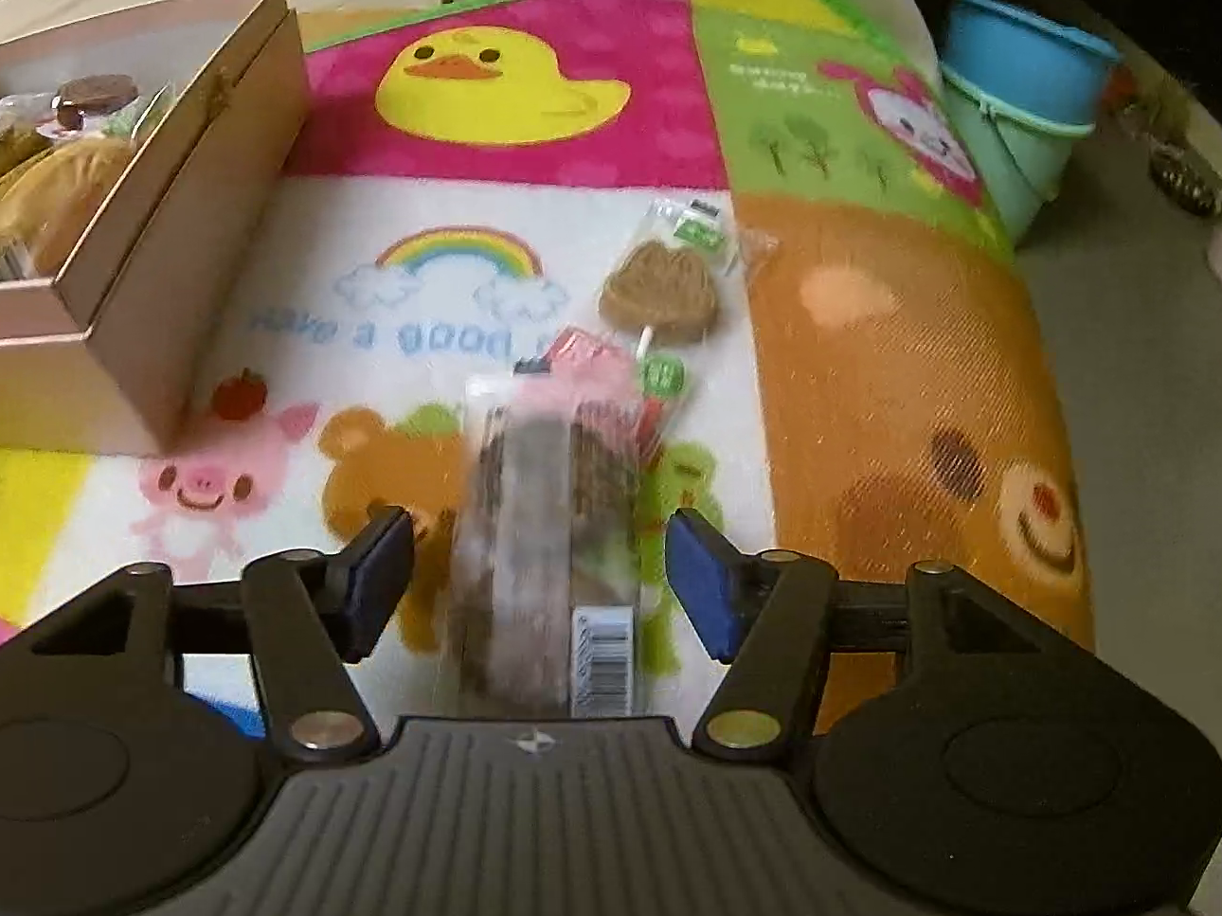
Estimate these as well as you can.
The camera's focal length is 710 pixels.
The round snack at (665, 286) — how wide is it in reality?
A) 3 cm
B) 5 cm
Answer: A
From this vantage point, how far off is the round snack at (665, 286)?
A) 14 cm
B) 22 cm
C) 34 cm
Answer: B
